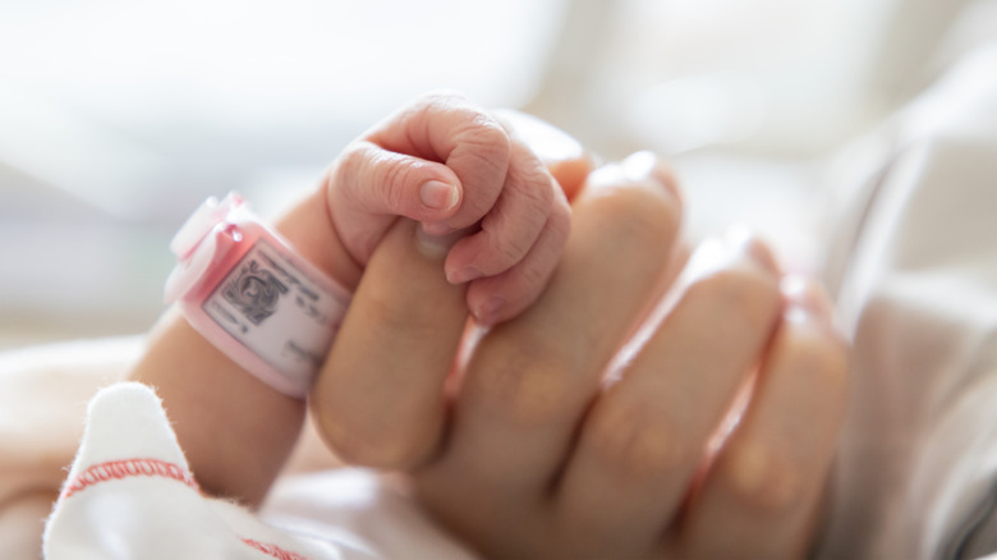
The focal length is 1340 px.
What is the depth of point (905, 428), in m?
0.274
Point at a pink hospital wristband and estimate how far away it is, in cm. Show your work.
Pixel: (255, 295)
Edge pixels: (188, 219), (318, 367)
Span in pixels = √((318 - 188)² + (367 - 219)²) = 197 px
Actual span ≈ 3.6 cm
Distance = focal length × actual span / span in pixels = 1340 × 3.6 / 197 = 24.5 cm
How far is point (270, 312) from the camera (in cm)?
24.5
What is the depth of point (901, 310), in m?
0.280
